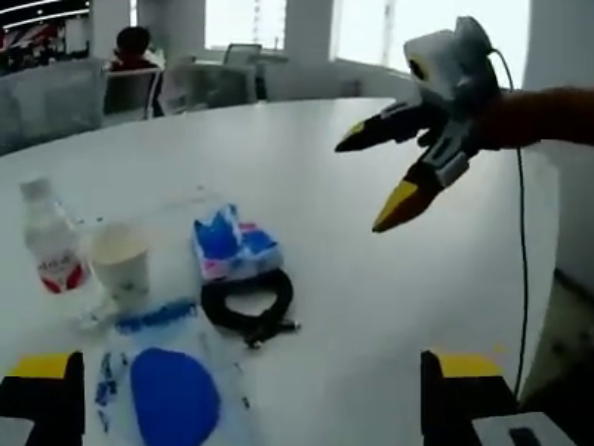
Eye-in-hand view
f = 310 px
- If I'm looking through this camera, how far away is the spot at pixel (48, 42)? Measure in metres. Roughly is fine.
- 3.67 metres
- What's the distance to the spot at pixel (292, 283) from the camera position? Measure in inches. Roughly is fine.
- 15 inches
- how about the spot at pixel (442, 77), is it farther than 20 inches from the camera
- No
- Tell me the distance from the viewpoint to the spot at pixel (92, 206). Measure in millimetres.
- 490 millimetres
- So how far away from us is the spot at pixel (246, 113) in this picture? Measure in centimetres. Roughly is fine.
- 108 centimetres
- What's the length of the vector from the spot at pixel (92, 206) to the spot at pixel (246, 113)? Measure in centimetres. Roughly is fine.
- 73 centimetres
